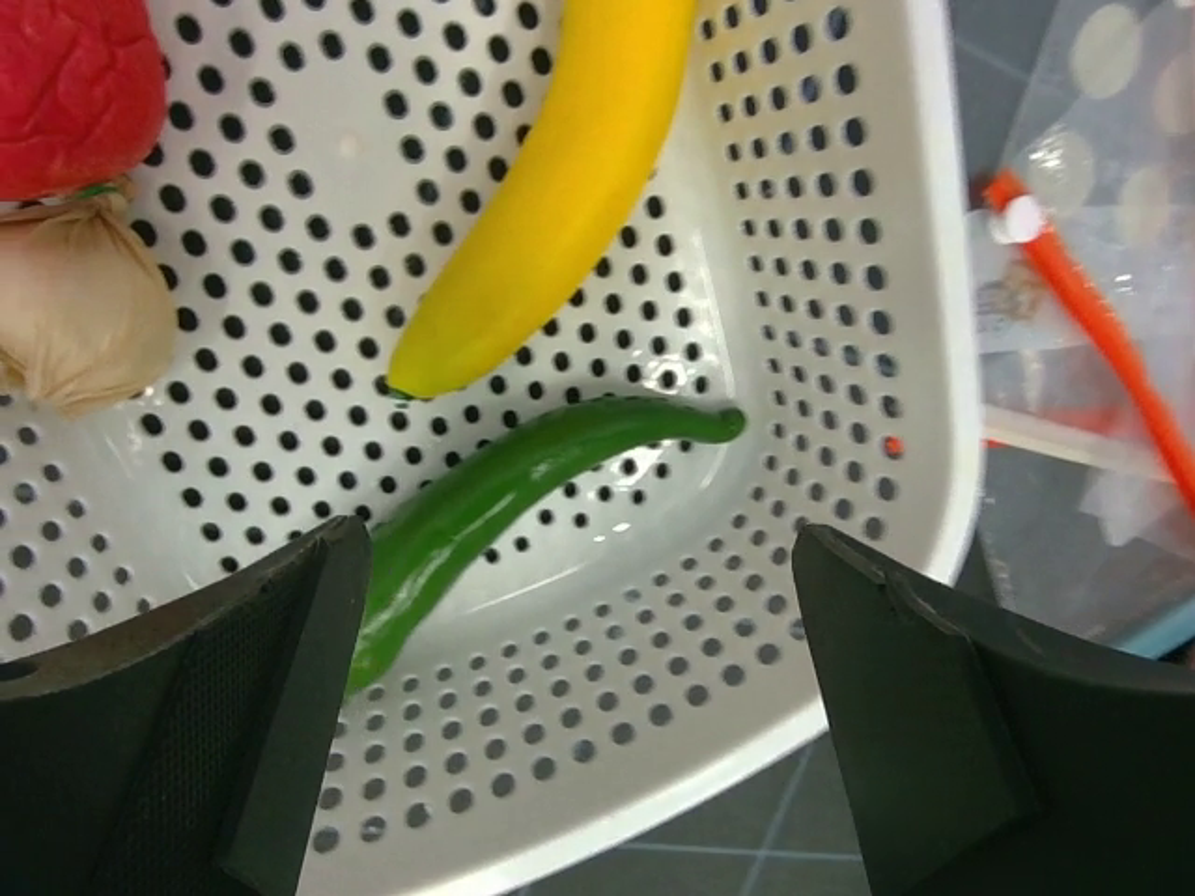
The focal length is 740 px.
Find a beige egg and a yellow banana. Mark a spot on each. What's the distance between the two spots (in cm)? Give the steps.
Beige egg: at (75, 327), depth ~ 16.2 cm
Yellow banana: at (561, 168), depth ~ 18.2 cm
Difference in the image plane ~ 11.6 cm
Depth difference = 18.2 - 16.2 = 2.0 cm
Distance = sqrt(difference in the image plane**2 + depth difference**2) = sqrt(11.6**2 + 2.0**2) = 11.8 cm
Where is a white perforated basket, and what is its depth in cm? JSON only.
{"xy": [940, 318], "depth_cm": 17.1}
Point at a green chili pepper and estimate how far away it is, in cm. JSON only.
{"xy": [561, 467], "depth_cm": 21.5}
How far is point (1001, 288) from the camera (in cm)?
26.5
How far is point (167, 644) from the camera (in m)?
0.083
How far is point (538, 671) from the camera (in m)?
0.221
